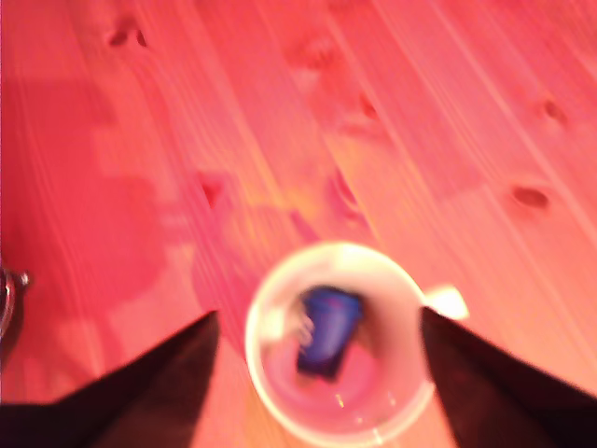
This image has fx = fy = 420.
- the spot at <468, 142> z distance from camera: 31.4 centimeters
- closer to camera (the blue capsule at <326, 330> vs the spot at <278, 16>): the blue capsule at <326, 330>
- lens-to-spot at <170, 24> distance: 33.0 centimeters
- the spot at <96, 274> observed depth: 25.5 centimeters
- the spot at <255, 392> to the blue capsule at <326, 330> dist: 6.2 centimeters
- distance from camera to the spot at <255, 392>: 24.0 centimeters
- sensor-to-spot at <172, 322> distance: 25.0 centimeters
